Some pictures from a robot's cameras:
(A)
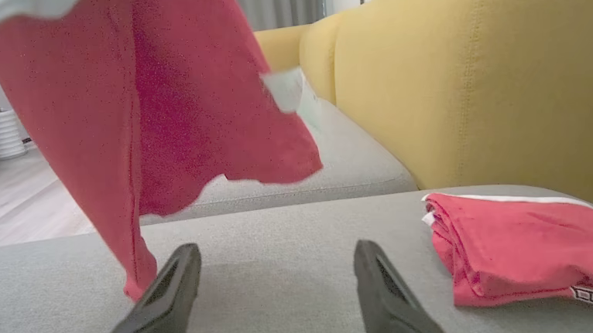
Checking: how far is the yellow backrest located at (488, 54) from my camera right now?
It's 60.4 centimetres away.
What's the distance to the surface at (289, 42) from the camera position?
Approximately 277.8 centimetres.
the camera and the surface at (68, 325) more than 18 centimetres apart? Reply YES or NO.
YES
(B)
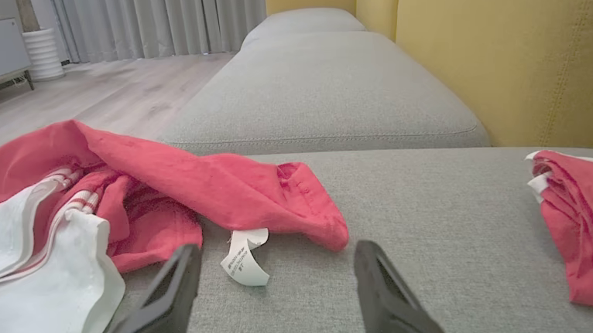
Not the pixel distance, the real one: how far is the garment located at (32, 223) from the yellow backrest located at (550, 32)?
Around 63.5 centimetres, point to point.
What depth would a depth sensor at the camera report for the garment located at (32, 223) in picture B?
Somewhere near 24.5 centimetres.
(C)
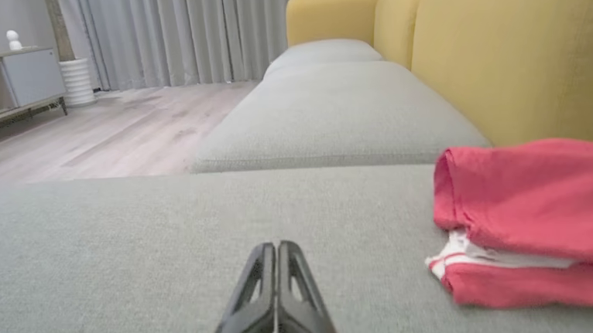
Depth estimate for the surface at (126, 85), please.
385.6 centimetres from the camera.
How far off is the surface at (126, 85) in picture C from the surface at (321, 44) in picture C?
Roughly 230.1 centimetres in a straight line.
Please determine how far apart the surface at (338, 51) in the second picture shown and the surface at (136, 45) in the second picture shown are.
Estimated: 311.6 centimetres.
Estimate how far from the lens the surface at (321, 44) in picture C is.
It's 247.5 centimetres away.
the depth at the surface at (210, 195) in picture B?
25.8 centimetres, roughly.
